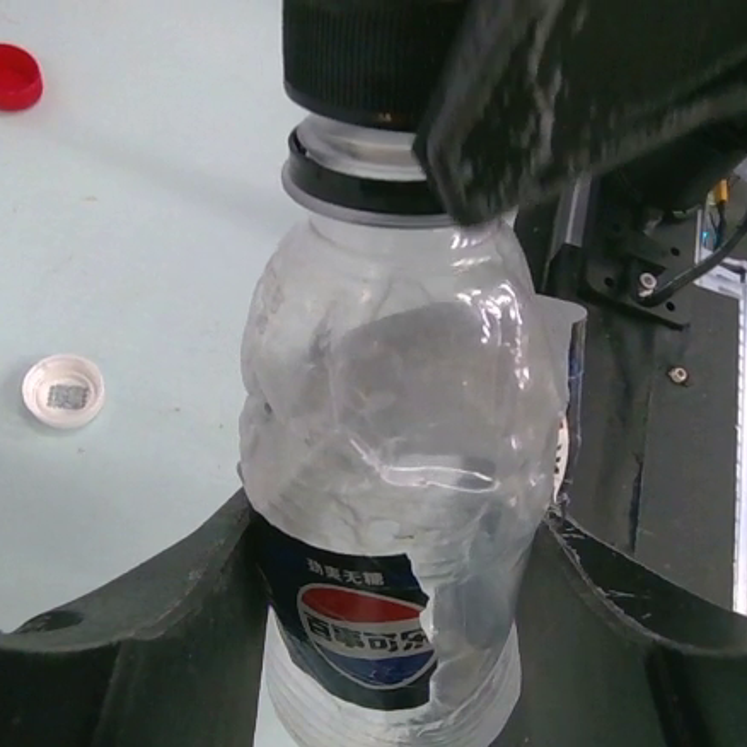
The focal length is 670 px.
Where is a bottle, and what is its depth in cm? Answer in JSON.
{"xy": [405, 408], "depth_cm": 9.0}
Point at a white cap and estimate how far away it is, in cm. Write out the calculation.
Pixel: (63, 384)
Edges: (63, 355), (63, 428)
Apparent size = 428 - 355 = 73 px
Actual size ≈ 3.2 cm
Depth = focal length · actual size / apparent size = 670 · 3.2 / 73 = 29.4 cm
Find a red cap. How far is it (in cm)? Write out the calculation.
Pixel: (2, 72)
Edges: (3, 45), (3, 110)
Apparent size = 110 - 45 = 65 px
Actual size ≈ 3.2 cm
Depth = focal length · actual size / apparent size = 670 · 3.2 / 65 = 33.0 cm
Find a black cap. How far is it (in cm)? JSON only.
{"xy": [362, 58], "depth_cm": 7.4}
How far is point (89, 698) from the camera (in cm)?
5.6
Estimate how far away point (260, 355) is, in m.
0.097
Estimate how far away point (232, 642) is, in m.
0.104
